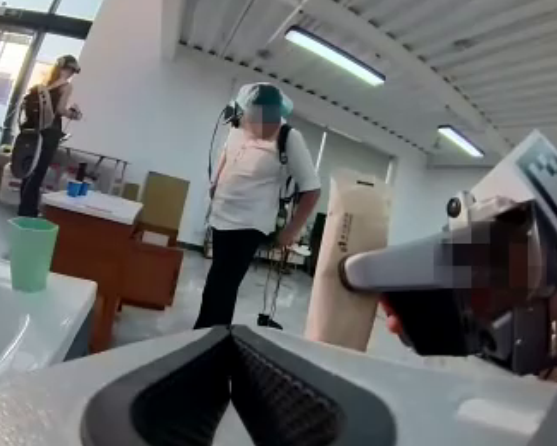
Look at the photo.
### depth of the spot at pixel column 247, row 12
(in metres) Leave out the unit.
2.21

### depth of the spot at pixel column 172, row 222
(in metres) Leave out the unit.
3.47

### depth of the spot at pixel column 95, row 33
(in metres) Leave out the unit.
2.47

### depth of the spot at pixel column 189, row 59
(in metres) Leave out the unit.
3.11

